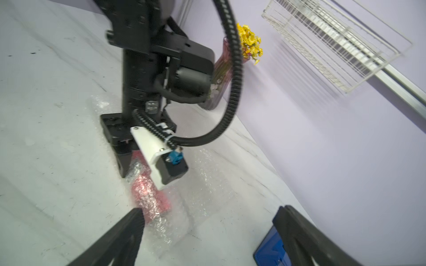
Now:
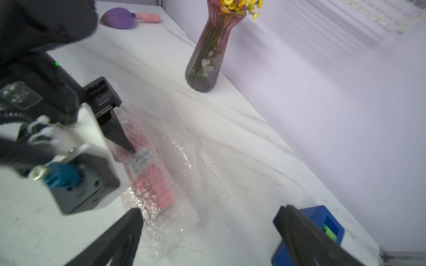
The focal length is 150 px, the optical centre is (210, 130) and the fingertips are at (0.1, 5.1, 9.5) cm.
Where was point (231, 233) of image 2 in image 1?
[223, 228]
